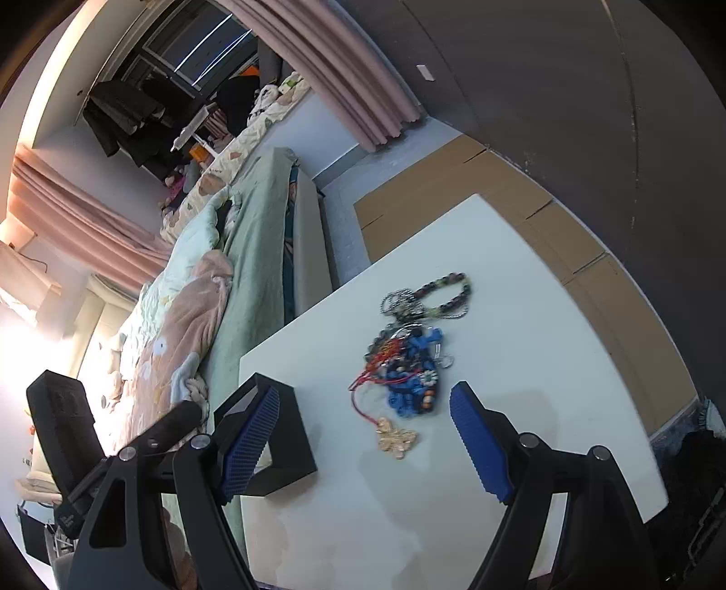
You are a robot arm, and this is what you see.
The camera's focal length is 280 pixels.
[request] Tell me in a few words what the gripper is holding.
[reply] Nothing, it is empty.
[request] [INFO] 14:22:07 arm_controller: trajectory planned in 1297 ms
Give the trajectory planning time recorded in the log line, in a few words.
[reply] 1297 ms
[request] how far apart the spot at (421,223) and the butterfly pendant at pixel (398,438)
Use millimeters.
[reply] 923mm.
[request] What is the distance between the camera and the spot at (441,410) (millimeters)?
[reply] 218mm.
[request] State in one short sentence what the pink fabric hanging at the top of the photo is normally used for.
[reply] It is a curtain used for privacy and blocking light.
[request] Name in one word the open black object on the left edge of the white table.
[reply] Box
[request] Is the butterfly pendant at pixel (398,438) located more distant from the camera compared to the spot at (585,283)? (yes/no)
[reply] No.
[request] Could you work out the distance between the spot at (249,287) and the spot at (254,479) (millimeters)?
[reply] 469mm.
